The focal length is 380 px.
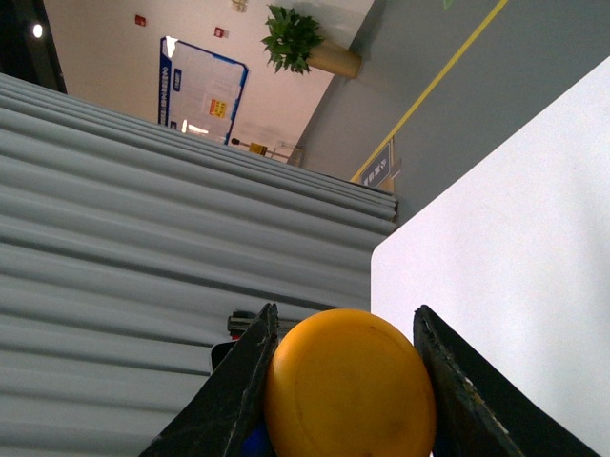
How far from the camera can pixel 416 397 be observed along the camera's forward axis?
0.255 feet

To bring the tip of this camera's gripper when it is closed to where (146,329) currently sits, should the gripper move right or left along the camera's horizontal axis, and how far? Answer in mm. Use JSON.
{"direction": "left", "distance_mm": 702}

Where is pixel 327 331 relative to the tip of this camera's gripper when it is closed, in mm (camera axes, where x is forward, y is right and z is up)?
(-20, -3, 2)

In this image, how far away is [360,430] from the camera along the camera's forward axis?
73 millimetres

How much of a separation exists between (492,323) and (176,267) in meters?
1.51

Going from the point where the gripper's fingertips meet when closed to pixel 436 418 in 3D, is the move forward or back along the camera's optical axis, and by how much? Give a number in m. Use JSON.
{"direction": "back", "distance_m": 0.019}

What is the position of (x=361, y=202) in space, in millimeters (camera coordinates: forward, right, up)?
(2238, 327, 183)

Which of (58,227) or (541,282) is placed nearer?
(541,282)

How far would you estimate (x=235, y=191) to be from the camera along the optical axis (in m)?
1.99

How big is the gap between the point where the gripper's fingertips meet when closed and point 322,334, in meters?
0.02

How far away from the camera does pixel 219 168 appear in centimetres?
199.0

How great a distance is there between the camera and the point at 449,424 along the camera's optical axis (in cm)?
7.7

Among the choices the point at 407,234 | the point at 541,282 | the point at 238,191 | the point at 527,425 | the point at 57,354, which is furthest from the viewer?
the point at 238,191

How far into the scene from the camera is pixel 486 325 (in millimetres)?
485

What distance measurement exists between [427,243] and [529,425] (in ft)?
2.02

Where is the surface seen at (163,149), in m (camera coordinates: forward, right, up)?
(1.894, -0.714, 0.419)

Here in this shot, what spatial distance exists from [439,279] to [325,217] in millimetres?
1548

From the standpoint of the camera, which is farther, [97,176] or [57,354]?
[97,176]

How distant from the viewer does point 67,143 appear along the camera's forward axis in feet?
5.71

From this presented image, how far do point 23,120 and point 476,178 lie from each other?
1.94 m

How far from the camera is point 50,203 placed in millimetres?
1617

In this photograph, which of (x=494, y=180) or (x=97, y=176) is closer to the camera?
(x=494, y=180)

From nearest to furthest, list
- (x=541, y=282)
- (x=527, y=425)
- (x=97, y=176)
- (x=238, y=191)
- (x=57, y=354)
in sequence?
(x=527, y=425) → (x=541, y=282) → (x=57, y=354) → (x=97, y=176) → (x=238, y=191)

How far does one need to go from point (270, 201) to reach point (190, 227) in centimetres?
44.9

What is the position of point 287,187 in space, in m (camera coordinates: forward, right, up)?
(2.102, -0.103, 0.256)

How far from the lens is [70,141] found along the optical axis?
68.34 inches
